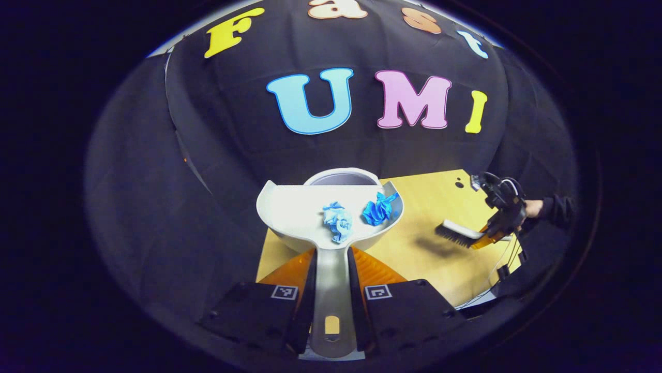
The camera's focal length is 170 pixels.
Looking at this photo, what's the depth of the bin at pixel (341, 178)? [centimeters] 52.7 centimeters
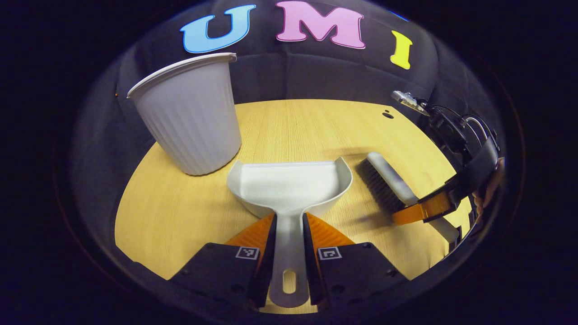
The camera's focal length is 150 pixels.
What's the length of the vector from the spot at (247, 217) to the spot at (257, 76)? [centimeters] 58.5 centimeters
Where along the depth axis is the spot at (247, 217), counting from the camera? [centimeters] 20.1 centimeters
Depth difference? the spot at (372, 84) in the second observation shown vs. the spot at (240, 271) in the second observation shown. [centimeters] 43.4 centimeters
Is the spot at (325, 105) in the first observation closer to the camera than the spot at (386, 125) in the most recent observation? no
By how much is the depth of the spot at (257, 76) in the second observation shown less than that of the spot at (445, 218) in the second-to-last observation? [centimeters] 8.5 centimeters
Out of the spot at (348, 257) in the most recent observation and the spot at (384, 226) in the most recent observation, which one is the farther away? the spot at (384, 226) in the most recent observation
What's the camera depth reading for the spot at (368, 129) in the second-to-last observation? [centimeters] 67.4 centimeters
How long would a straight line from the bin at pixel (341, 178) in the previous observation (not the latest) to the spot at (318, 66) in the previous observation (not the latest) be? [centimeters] 49.7 centimeters
